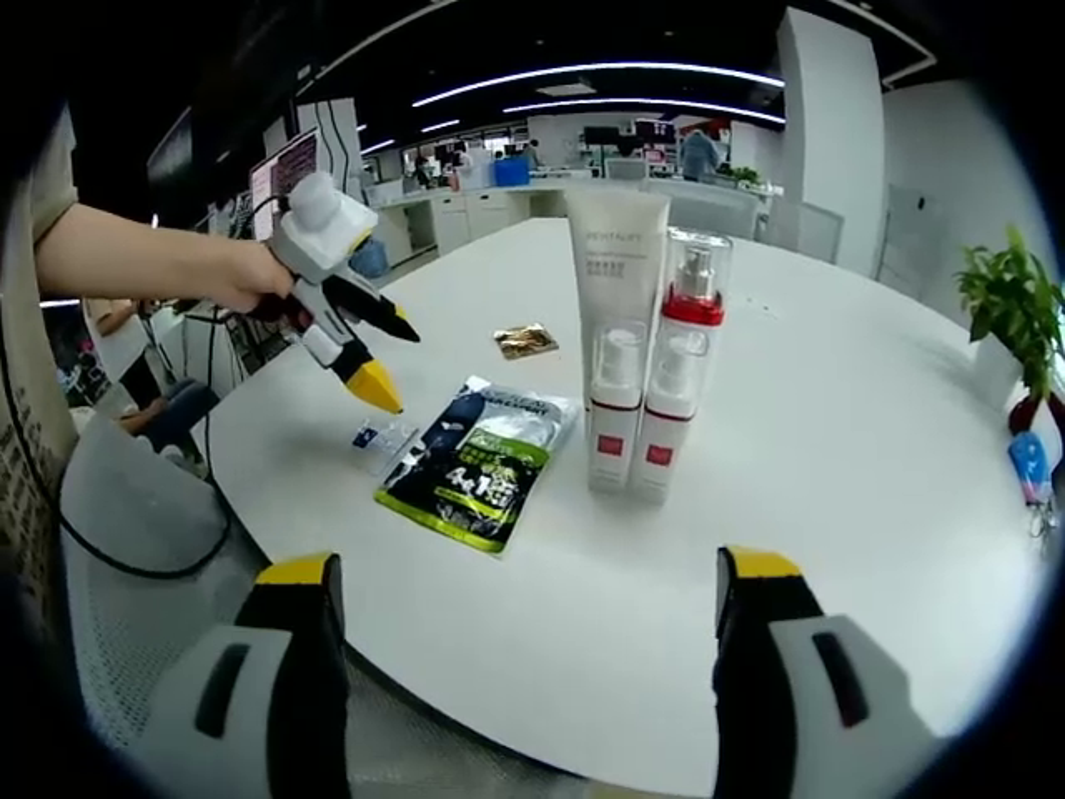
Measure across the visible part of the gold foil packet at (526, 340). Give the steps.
Real size ≈ 6.6 cm
Endpoints: (497, 347), (551, 336)
Size in pixels = √((551 - 497)² + (347 - 336)²) = 55 px
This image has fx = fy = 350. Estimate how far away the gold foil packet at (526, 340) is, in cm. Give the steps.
Depth = focal length · real size / size in pixels = 350 · 6.6 / 55 = 42.0 cm
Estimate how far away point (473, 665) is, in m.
0.149
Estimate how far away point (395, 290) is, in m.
0.633
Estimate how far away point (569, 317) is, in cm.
45.8
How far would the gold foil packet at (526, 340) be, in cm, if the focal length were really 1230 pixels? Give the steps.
Depth = focal length · real size / size in pixels = 1230 · 6.6 / 55 = 147.6 cm
